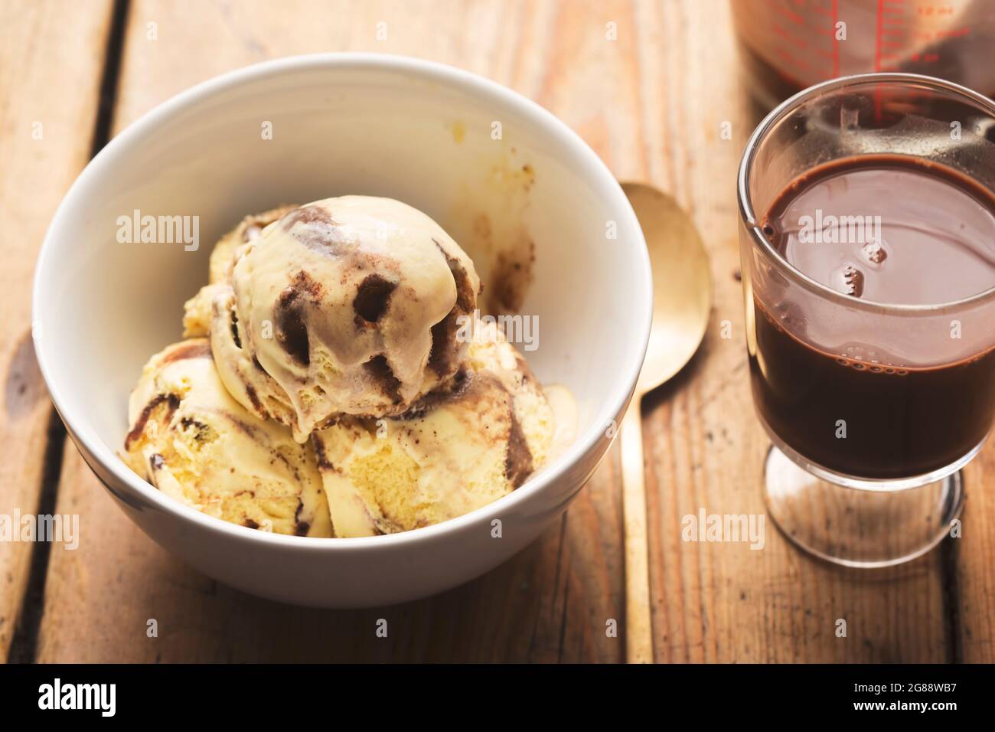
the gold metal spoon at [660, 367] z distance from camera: 16.7 in
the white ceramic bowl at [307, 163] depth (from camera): 15.9 in
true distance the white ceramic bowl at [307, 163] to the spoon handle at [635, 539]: 4.4 in
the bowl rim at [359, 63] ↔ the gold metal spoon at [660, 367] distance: 4.0 in
